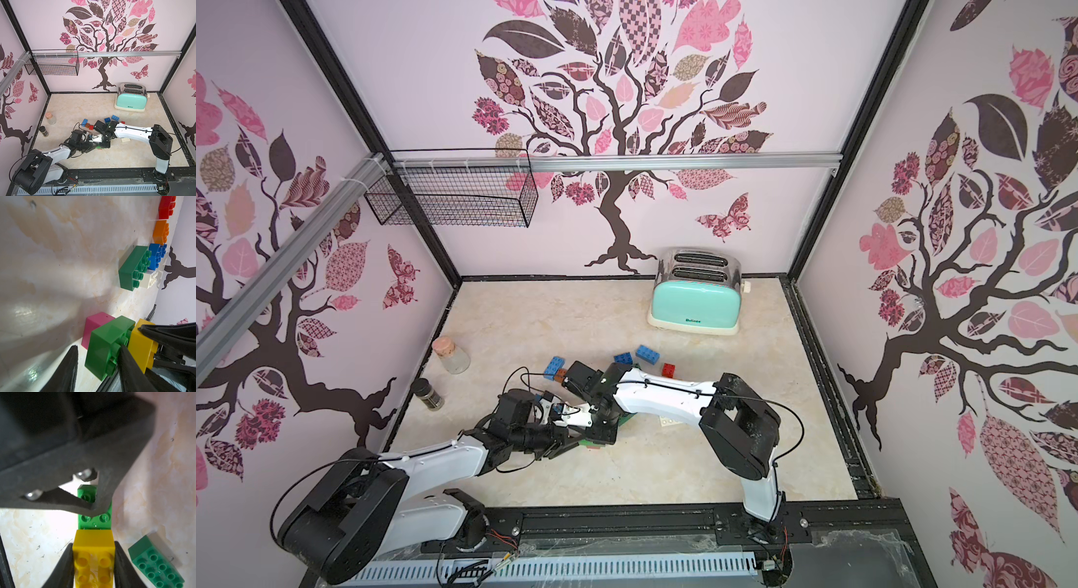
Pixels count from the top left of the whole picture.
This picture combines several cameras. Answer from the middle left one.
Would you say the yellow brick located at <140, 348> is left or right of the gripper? Right.
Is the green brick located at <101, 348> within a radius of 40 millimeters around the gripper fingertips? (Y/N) Y.
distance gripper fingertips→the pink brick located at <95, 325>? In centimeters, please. 2 centimeters.
